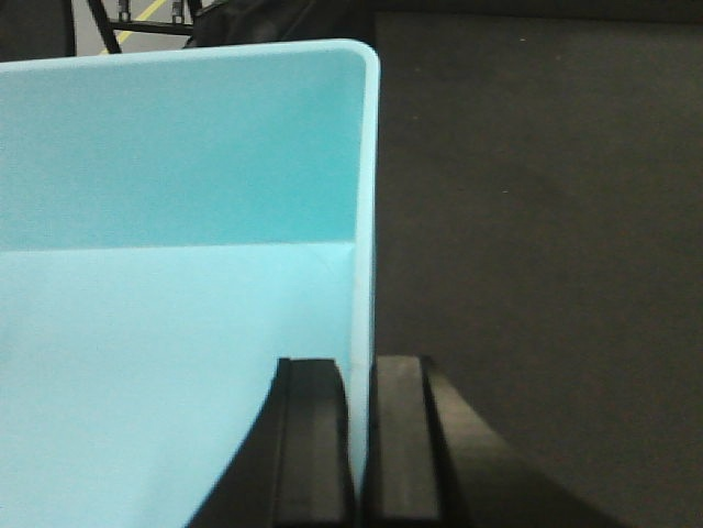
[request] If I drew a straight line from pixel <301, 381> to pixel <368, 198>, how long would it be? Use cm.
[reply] around 6.3 cm
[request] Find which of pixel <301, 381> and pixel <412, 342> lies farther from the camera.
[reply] pixel <412, 342>
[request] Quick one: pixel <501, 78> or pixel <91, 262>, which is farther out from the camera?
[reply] pixel <501, 78>
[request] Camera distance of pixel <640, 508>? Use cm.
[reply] around 38.7 cm
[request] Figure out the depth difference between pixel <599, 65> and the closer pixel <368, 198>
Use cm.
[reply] around 61.1 cm
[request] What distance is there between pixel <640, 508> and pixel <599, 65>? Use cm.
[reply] around 59.1 cm
